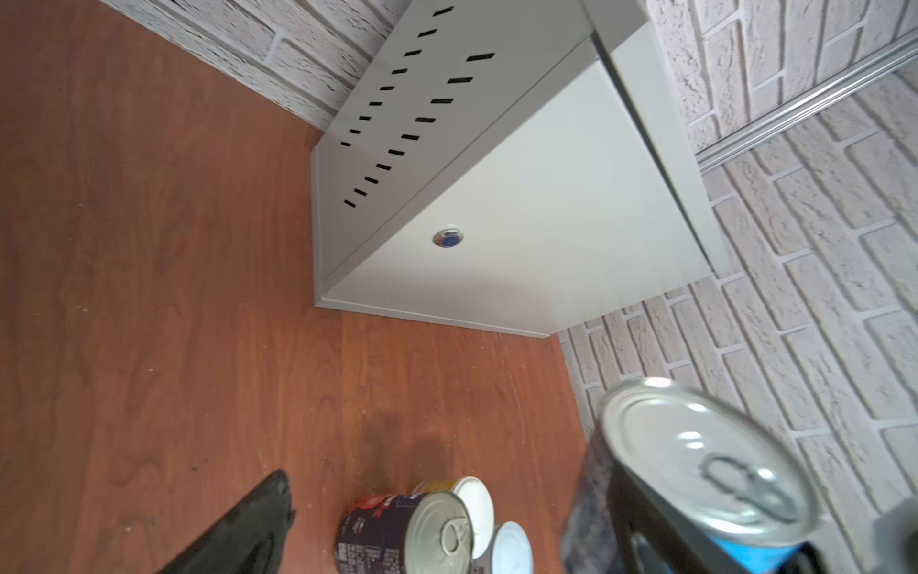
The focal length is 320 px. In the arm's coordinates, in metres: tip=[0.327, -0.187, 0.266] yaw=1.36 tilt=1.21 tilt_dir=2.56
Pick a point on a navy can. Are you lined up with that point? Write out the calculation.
Navy can: at (399, 533)
Where the gripper would land if lowered vertically: (216, 516)
Gap right in the picture ≈ 0.104 m
Gap up in the picture ≈ -0.010 m
Picture right, in the arm's axes = (cos(yaw), sin(yaw)) = (cos(1.36), sin(1.36)) = (0.209, 0.978)
Picture up, in the arm's axes = (-sin(yaw), cos(yaw)) = (-0.978, 0.209)
Move = gap right × picture right + gap up × picture up = 0.104 × (0.209, 0.978) + (-0.010) × (-0.978, 0.209) = (0.032, 0.100) m
New position = tip + move = (0.327, -0.187) + (0.032, 0.100) = (0.359, -0.087) m
Distance to move = √(0.032² + 0.100²) = 0.105 m
Lined up (within 0.02 m)? 0.105 ≥ 0.02, so no
